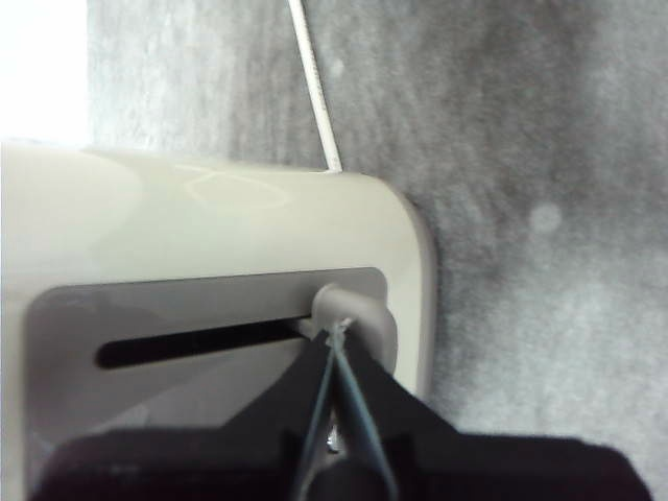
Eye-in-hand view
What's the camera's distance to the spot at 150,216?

about 4.9 inches

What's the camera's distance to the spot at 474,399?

about 7.5 inches

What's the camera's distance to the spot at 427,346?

about 7.7 inches

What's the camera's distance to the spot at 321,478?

about 3.4 inches

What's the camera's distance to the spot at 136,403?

about 4.6 inches

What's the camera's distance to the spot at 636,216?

about 5.7 inches

